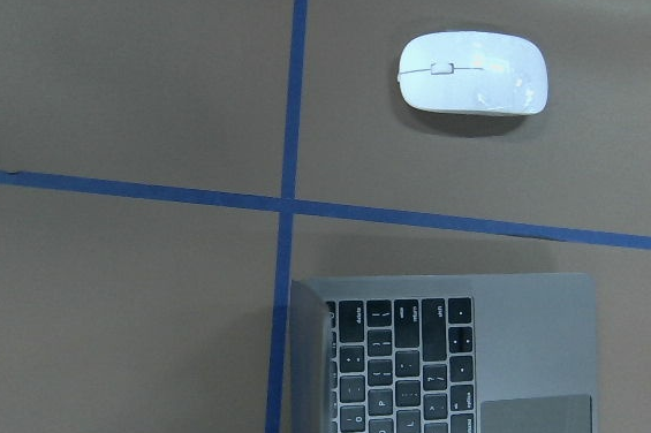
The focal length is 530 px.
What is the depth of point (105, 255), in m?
0.352
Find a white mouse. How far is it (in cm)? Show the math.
Pixel: (458, 73)
Opposite edges: (399, 73), (546, 73)
Span in pixels = 546 − 399 = 147 px
Real span ≈ 10.7 cm
Depth = focal length × real span ÷ span in pixels = 530 × 10.7 ÷ 147 = 38.6 cm
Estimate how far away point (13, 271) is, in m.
0.343
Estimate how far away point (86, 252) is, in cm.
35.1
